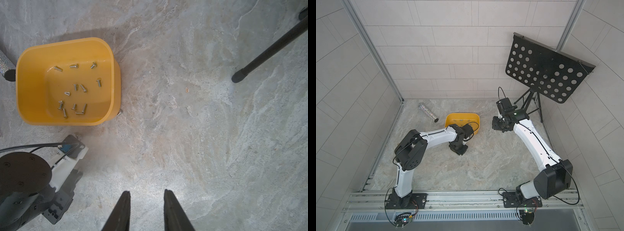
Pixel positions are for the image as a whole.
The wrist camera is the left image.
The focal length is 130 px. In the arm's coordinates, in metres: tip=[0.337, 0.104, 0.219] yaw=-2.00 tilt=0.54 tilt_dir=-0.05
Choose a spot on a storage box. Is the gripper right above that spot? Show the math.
Storage box: at (31, 85)
Where the gripper would land: (167, 149)
Error right in the picture ≈ -0.341 m
Error up in the picture ≈ 0.144 m
Picture right, in the arm's axes = (cos(yaw), sin(yaw)) = (cos(-2.00), sin(-2.00)) = (-0.416, -0.909)
Picture up, in the arm's axes = (-sin(yaw), cos(yaw)) = (0.909, -0.416)
Move = error right · picture right + error up · picture up = -0.341 · (-0.416, -0.909) + 0.144 · (0.909, -0.416) = (0.273, 0.250) m
New position = tip + move = (0.337, 0.104) + (0.273, 0.250) = (0.610, 0.354) m
Distance to move = √(0.273² + 0.250²) = 0.370 m
Lined up (within 0.02 m)? 0.370 ≥ 0.02, so no
